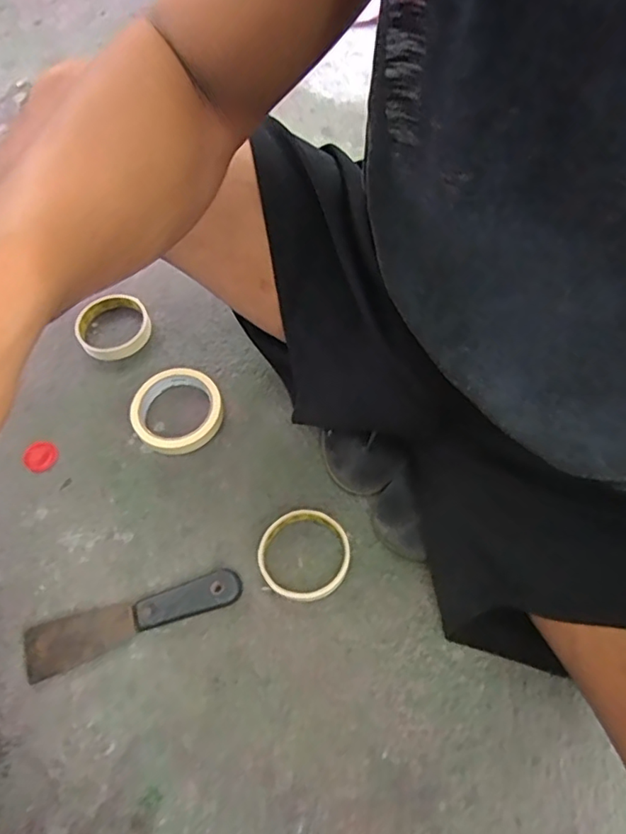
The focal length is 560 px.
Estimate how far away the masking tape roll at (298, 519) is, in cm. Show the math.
Edge pixels: (257, 555), (351, 555)
True size across the view ≈ 9.0 cm
Size in the image = 351 − 257 = 94 px
Distance = focal length × true size / size in the image = 560 × 9.0 / 94 = 53.6 cm
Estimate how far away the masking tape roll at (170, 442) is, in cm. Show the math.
Edge pixels: (128, 411), (224, 411)
True size across the view ≈ 10.4 cm
Size in the image = 224 − 128 = 96 px
Distance = focal length × true size / size in the image = 560 × 10.4 / 96 = 60.7 cm
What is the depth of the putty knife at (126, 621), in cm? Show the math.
Edge pixels: (24, 658), (240, 578)
True size across the view ≈ 21.1 cm
Size in the image = √((240 − 24)² + (658 − 578)²) = 230 px
Distance = focal length × true size / size in the image = 560 × 21.1 / 230 = 51.4 cm
